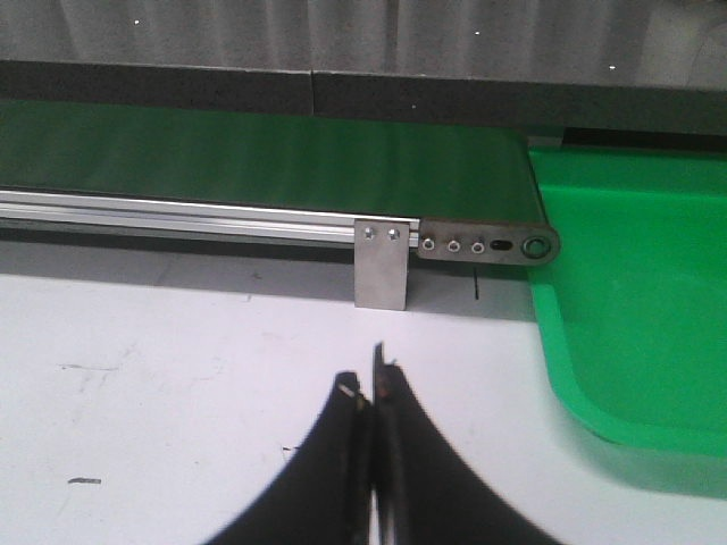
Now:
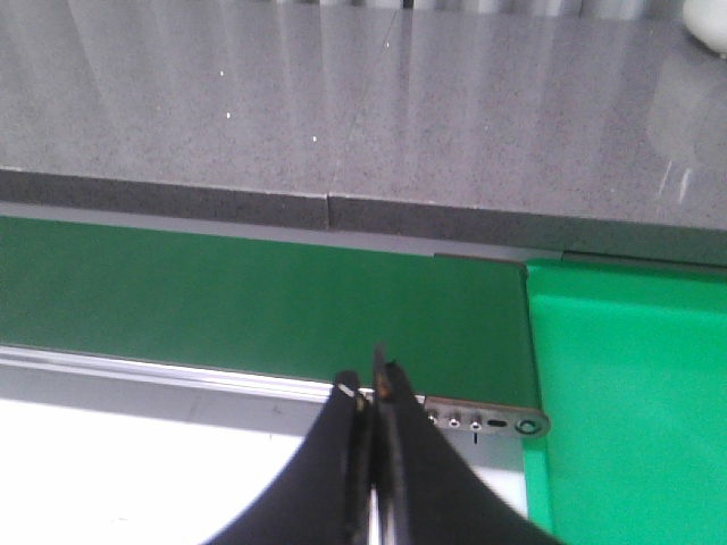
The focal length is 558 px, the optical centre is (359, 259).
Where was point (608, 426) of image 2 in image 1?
[622, 283]
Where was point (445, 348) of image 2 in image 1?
[442, 184]
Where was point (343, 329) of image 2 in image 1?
[329, 173]
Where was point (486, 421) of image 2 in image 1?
[489, 243]
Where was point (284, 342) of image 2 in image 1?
[264, 182]
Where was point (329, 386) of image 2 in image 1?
[314, 213]
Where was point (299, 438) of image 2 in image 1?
[281, 298]
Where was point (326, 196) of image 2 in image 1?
[310, 73]
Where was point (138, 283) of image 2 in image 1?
[103, 141]
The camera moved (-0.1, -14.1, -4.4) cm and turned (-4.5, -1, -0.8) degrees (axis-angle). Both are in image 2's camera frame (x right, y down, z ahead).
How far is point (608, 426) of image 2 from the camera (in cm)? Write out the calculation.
Match in image 1: (622, 283)
Lens distortion: small
Without the rotation = (622, 283) rotated by (4.5, 1, 0.8) degrees = (634, 243)
Disparity in y = 243 - 426 = -183 px
Pixels from centre = 243 - 259 = -16 px
Depth = (focal length × move down - pixels from centre × move ahead) / disparity = (558 × (-14.1) - (-16) × (-4.4)) / (-183) = (-7867.8 - 70.4) / (-183) = -7938.2 / (-183) = 43.4 cm
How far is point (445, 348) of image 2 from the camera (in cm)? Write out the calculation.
Match in image 1: (442, 184)
Lens distortion: small
Without the rotation = (442, 184) rotated by (4.5, 1, 0.8) degrees = (455, 140)
Disparity in y = 140 - 348 = -208 px
Pixels from centre = 140 - 259 = -119 px
Depth = (focal length × move down - pixels from centre × move ahead) / disparity = (558 × (-14.1) - (-119) × (-4.4)) / (-208) = (-7867.8 - 523.6) / (-208) = -8391.4 / (-208) = 40.3 cm
